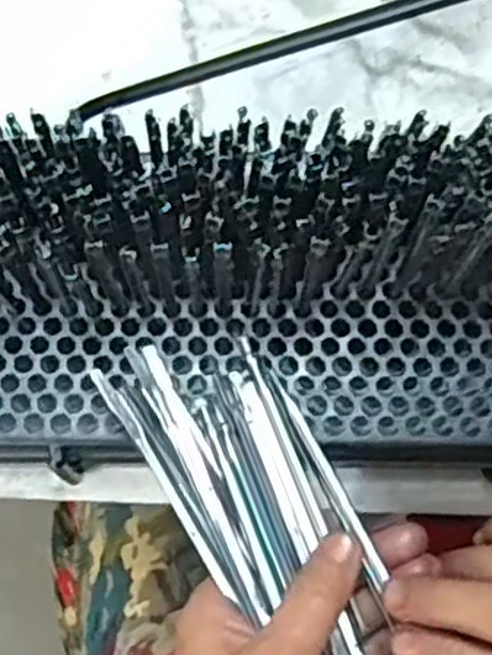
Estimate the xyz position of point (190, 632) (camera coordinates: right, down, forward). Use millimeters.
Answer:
(-21, 112, 322)

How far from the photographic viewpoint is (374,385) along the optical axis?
0.37 meters

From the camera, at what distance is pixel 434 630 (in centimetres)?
30.7

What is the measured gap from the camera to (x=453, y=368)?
1.245 ft

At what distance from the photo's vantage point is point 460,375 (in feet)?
1.24

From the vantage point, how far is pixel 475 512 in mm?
445

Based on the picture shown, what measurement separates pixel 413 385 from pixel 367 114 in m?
0.20

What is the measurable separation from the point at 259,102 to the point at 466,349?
20.6cm

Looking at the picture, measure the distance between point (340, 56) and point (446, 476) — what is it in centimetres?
24.6

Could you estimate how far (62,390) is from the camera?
1.221 ft

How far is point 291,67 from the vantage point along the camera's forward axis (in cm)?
50.0

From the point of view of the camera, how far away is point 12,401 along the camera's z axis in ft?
1.22

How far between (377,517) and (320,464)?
0.11 m

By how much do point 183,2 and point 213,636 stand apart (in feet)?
1.21

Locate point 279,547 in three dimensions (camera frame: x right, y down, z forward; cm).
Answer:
(1.3, 8.7, 34.4)

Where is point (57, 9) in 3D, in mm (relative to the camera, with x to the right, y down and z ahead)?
(-117, -198, 520)

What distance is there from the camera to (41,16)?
0.52 meters
